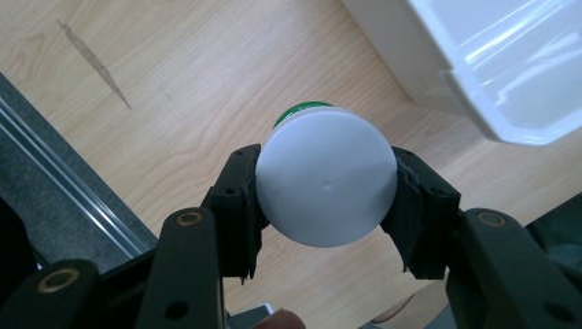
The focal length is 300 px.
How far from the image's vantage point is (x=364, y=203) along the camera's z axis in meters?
0.093

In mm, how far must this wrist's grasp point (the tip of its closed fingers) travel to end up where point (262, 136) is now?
160

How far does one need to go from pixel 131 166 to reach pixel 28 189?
1.166 m

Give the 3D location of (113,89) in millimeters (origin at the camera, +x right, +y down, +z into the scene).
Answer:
(-159, -67, 264)

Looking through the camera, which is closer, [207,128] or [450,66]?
[450,66]

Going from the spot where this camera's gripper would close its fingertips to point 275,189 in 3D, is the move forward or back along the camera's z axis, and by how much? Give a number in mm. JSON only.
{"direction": "back", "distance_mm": 21}

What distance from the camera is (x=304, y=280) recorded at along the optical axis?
29.7 cm

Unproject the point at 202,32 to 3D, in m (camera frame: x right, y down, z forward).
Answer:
(-0.074, -0.111, 0.248)

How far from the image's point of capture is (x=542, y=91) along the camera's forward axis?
23.9 centimetres

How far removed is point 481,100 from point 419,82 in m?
0.076

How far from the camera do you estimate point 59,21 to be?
0.253m

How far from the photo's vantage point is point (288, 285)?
299 mm

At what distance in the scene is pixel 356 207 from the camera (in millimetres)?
93

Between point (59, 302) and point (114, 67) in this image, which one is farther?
point (114, 67)

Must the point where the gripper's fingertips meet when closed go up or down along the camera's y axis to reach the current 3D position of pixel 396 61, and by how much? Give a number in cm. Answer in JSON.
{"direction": "up", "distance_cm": 7.6}

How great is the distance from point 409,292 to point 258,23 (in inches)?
11.29

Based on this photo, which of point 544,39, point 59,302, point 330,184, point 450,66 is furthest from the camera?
point 544,39

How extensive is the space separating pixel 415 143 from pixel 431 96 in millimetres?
72

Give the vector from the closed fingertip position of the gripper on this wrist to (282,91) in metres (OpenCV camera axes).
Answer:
(-0.018, -0.065, 0.144)

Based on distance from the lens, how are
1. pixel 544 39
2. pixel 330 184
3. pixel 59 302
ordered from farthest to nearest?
pixel 544 39 → pixel 330 184 → pixel 59 302

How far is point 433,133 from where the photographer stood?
256mm

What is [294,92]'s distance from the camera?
0.836ft

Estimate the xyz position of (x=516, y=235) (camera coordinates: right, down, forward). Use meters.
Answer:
(0.049, 0.015, 0.065)

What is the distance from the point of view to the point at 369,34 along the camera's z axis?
226mm

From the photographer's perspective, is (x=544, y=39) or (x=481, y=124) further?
(x=544, y=39)

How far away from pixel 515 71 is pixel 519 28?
3.3 centimetres

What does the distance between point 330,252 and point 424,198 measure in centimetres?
22.5
